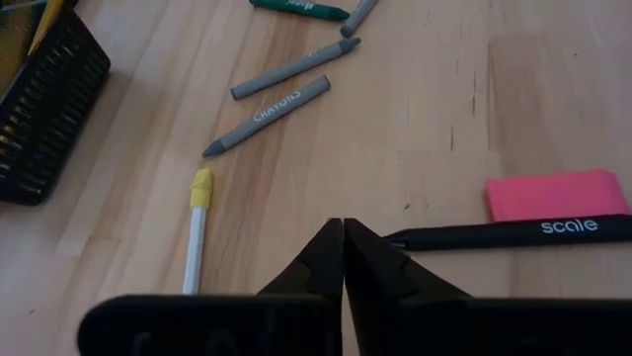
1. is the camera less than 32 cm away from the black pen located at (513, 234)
yes
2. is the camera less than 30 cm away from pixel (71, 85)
yes
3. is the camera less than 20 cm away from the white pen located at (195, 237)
yes
